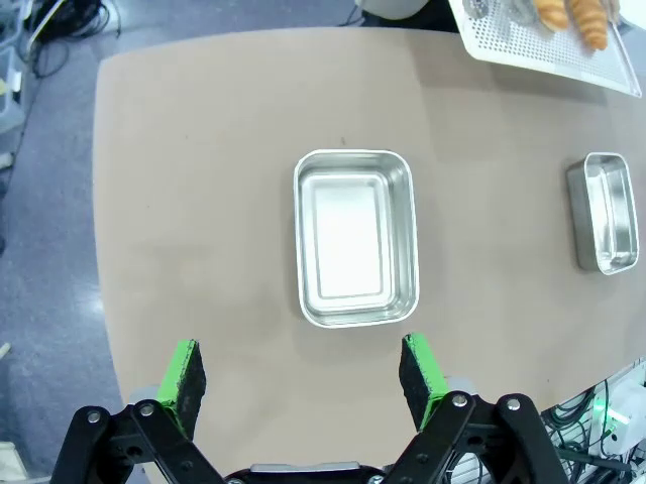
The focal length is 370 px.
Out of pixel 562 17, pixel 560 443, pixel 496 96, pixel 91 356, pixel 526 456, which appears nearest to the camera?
pixel 526 456

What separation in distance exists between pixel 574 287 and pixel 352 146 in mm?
405

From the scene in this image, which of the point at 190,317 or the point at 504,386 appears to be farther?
the point at 504,386

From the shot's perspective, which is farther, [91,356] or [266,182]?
[91,356]

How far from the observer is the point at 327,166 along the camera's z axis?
430 mm

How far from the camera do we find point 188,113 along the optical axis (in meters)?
0.42

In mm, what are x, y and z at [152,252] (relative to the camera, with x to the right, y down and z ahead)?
(-194, 3, 410)

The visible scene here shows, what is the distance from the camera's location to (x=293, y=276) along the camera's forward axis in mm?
426

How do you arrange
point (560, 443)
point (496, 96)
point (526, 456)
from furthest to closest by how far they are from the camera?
point (560, 443)
point (496, 96)
point (526, 456)

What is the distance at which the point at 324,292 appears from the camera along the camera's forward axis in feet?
1.41

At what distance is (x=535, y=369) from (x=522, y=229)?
21.1 centimetres

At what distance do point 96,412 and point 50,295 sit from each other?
150.2 centimetres

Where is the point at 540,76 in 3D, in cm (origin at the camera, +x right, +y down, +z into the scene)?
(36.8, -28.3, 47.1)

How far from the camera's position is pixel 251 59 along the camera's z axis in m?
0.43

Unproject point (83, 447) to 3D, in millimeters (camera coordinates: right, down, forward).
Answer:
(-62, 53, 73)

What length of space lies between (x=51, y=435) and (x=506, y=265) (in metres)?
1.78

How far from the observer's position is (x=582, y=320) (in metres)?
0.47

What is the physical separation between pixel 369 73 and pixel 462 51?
0.16 m

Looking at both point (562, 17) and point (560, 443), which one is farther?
point (560, 443)

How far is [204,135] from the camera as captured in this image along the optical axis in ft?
1.38

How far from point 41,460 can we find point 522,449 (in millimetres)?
1957

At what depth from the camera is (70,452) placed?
7.0cm

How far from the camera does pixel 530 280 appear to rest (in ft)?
1.50
